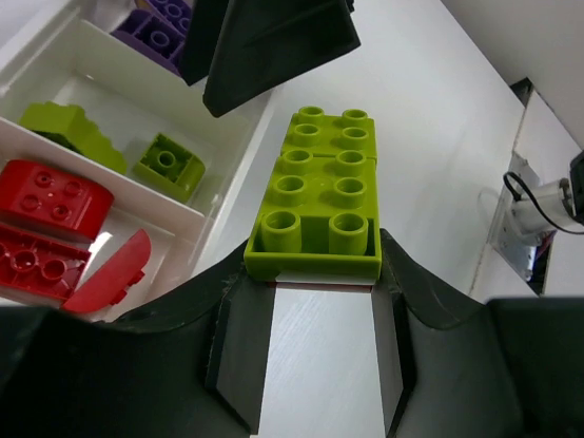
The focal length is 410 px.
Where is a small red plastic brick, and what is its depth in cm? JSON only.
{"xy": [45, 200], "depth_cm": 24.4}
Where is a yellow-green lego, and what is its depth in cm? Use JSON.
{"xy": [64, 126], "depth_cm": 25.5}
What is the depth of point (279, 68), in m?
0.20
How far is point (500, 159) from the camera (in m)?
0.65
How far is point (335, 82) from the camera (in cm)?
48.7
